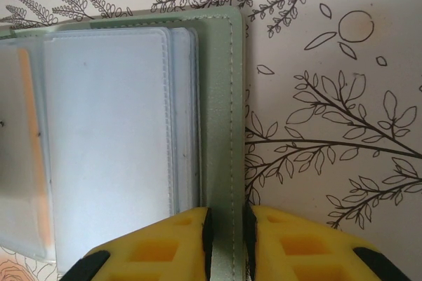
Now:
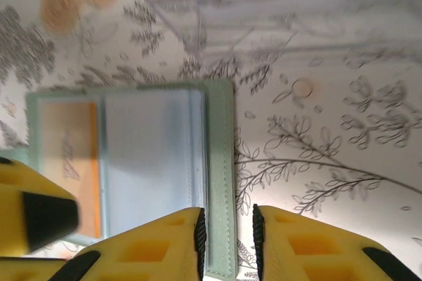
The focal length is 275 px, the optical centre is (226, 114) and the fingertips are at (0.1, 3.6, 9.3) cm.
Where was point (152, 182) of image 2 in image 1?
[118, 171]
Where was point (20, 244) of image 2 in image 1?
out of view
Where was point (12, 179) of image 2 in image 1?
out of view
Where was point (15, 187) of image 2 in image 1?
out of view
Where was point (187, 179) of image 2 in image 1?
[166, 168]
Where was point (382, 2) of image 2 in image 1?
out of view
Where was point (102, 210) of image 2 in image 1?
[48, 207]
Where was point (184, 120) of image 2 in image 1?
[162, 78]
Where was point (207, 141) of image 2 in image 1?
[201, 110]
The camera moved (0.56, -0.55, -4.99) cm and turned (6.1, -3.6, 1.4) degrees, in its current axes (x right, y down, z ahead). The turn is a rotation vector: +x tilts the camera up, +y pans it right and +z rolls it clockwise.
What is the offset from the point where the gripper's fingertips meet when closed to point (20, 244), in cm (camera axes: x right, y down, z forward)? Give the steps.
Match in image 1: out of view, so can't triangulate
Depth ~ 10.6 cm
Right of the camera ~ -8.1 cm
Down from the camera ~ 5.1 cm
Offset = (right, down, depth) - fingertips = (-8.1, 5.1, 10.6) - (0.1, 3.6, 9.3) = (-8.2, 1.5, 1.3) cm
Is that point where the fingertips would close? no
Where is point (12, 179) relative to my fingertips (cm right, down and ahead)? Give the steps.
Match in image 1: out of view, so can't triangulate
Depth ~ 11.1 cm
Right of the camera ~ -8.8 cm
Down from the camera ~ 2.6 cm
Offset = (right, down, depth) - fingertips = (-8.8, 2.6, 11.1) - (0.1, 3.6, 9.3) = (-8.9, -1.0, 1.8) cm
Is that point where the fingertips would close? no
